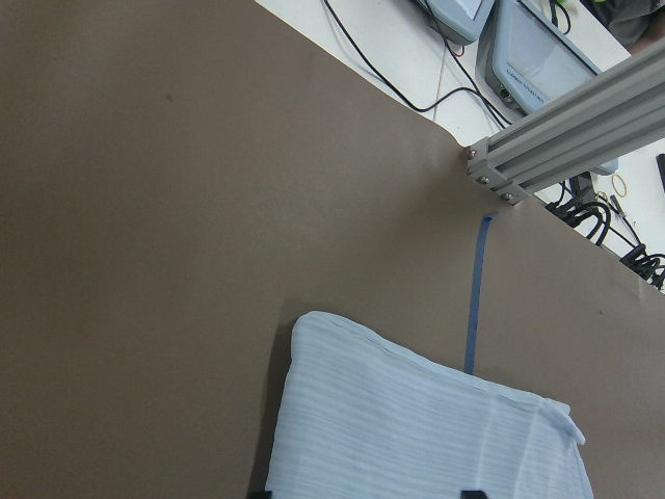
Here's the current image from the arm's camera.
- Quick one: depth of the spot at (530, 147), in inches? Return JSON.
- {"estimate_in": 15.4}
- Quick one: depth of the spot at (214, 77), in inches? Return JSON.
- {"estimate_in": 12.7}
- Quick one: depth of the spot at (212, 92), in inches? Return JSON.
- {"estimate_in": 12.5}
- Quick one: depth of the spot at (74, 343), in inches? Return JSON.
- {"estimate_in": 9.2}
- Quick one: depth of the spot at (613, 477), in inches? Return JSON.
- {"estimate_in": 17.3}
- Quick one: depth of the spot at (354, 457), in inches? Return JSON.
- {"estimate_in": 11.8}
